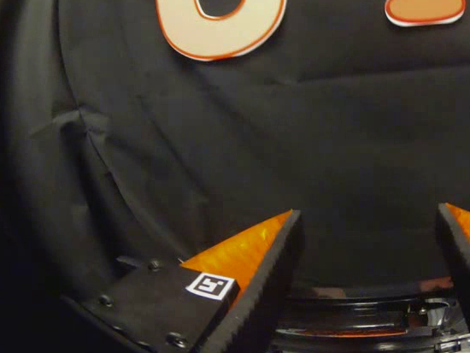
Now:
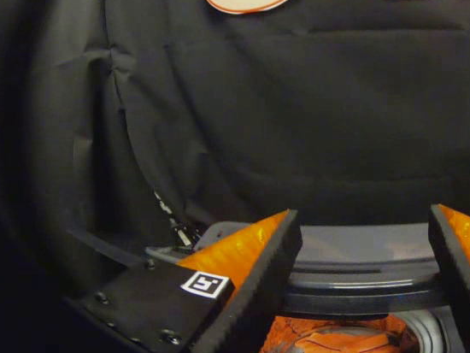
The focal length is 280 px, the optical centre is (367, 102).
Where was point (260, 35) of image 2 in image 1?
[239, 86]
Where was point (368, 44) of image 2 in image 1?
[378, 91]
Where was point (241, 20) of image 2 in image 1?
[214, 69]
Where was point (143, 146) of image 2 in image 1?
[141, 203]
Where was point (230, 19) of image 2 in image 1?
[201, 67]
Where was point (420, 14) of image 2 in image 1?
[442, 48]
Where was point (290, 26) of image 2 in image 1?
[274, 74]
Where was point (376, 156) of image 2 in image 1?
[396, 211]
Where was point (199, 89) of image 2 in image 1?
[184, 146]
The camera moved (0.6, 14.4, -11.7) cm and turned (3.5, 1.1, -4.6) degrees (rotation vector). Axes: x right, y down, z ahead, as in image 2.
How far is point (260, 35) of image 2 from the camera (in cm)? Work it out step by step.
Match in image 1: (239, 86)
Lens distortion: too large to triangulate
Depth by eye ≈ 56.4 cm
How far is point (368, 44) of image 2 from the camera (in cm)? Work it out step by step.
Match in image 1: (378, 91)
Lens distortion: too large to triangulate
Depth by eye ≈ 55.5 cm
